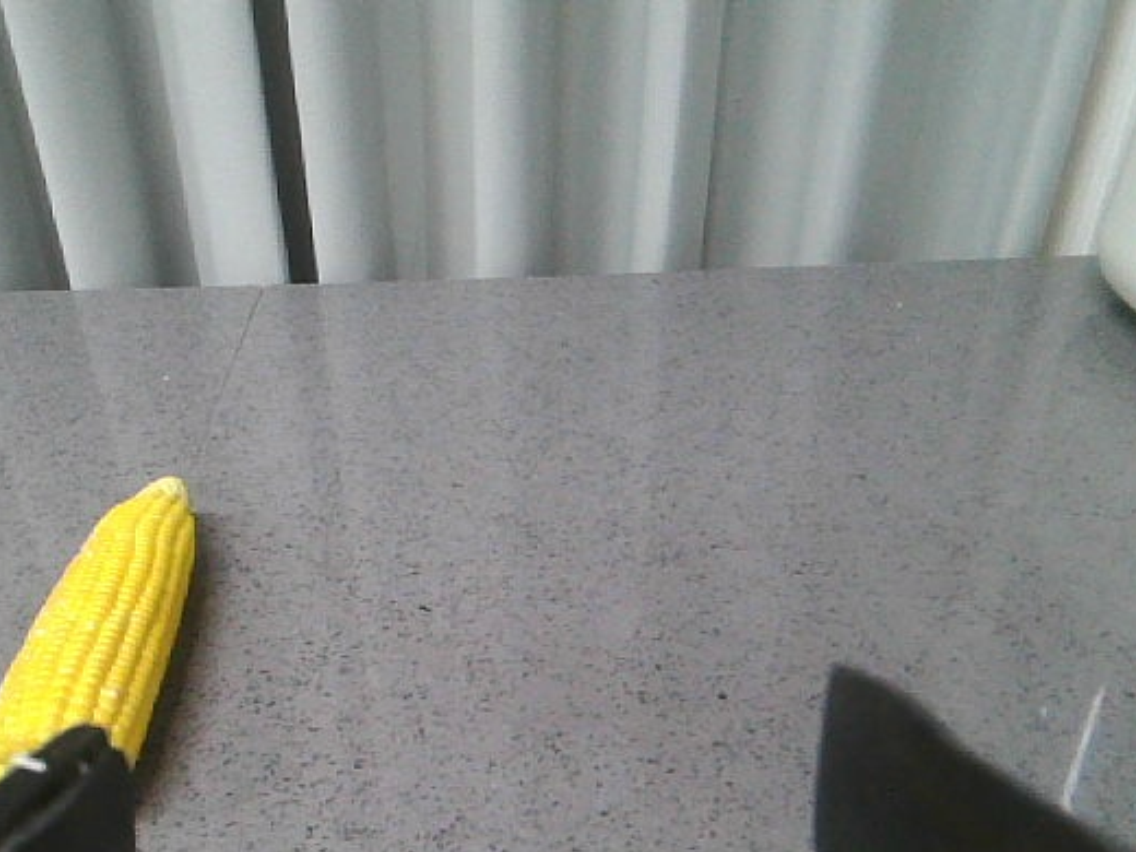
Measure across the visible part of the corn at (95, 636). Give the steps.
Physical span ≈ 4.9 cm
Edge pixels: (36, 617), (171, 661)
Apparent span = √((171 - 36)² + (661 - 617)²) = 142 px
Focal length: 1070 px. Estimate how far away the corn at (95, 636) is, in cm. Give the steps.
Depth = focal length · physical span / apparent span = 1070 · 4.9 / 142 = 36.9 cm
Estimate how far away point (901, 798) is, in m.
0.097
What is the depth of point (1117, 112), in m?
0.703
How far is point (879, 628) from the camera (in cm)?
43.1
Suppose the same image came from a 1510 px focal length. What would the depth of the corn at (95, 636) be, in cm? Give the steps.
Depth = focal length · physical span / apparent span = 1510 · 4.9 / 142 = 52.1 cm
